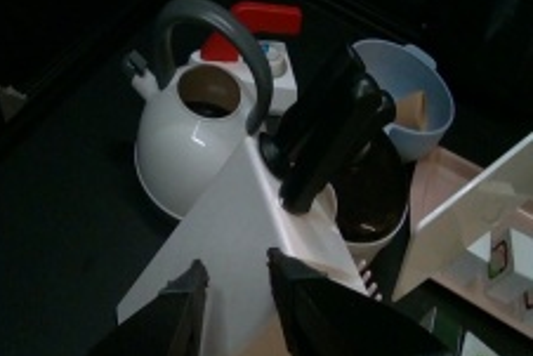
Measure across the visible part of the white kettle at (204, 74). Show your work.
Physical span ≈ 12.7 cm
Edge pixels: (135, 156), (244, 29)
Span in pixels = √((244 - 135)² + (156 - 29)²) = 167 px
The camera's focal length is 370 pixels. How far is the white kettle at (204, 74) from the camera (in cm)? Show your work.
Distance = focal length × physical span / span in pixels = 370 × 12.7 / 167 = 28.1 cm
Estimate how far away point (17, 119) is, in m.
0.340
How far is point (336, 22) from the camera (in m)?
0.523
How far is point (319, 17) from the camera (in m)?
0.522
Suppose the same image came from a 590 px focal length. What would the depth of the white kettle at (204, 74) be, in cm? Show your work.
Distance = focal length × physical span / span in pixels = 590 × 12.7 / 167 = 44.9 cm
